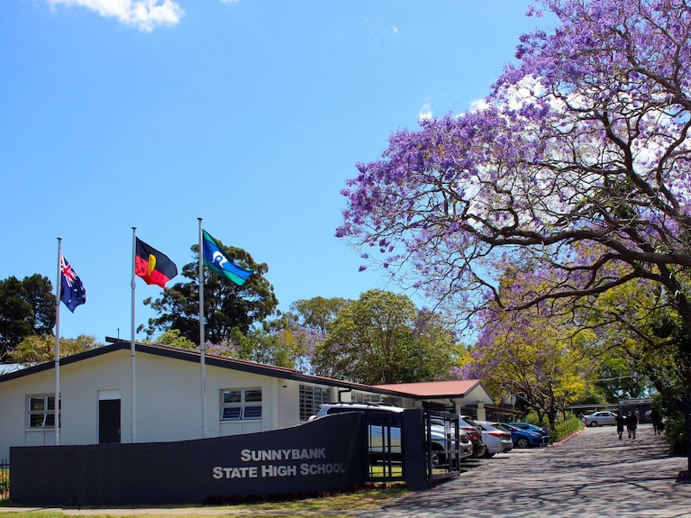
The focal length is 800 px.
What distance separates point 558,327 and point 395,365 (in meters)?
27.0

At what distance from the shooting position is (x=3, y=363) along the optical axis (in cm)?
5517

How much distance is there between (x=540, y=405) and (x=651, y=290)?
2236 cm

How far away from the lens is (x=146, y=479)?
17601mm

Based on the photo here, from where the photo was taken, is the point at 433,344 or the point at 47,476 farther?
the point at 433,344

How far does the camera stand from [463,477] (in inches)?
854

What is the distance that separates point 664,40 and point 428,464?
439 inches

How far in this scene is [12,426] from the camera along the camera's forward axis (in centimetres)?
2744

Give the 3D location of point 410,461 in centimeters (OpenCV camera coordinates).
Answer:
(148, 462, 1814)

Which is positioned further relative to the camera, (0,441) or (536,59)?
(0,441)

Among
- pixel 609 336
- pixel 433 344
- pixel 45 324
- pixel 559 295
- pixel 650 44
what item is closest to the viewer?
pixel 650 44

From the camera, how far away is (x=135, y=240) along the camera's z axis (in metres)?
20.8

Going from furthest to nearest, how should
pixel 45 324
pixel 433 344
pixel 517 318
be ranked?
pixel 45 324 → pixel 433 344 → pixel 517 318

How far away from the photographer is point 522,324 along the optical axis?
85.3 ft

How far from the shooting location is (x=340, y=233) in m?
20.8

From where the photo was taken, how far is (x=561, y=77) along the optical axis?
18208 millimetres

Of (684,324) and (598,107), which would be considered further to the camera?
(684,324)

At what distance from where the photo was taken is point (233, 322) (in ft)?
218

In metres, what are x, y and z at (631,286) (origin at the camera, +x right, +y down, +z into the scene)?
(11.54, 1.09, 32.00)

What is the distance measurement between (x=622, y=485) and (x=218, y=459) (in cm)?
900

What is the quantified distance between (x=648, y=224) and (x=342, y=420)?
8.77 metres

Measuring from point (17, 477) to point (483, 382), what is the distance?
34042mm

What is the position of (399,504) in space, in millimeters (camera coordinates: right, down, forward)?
(1072, 4874, 15781)
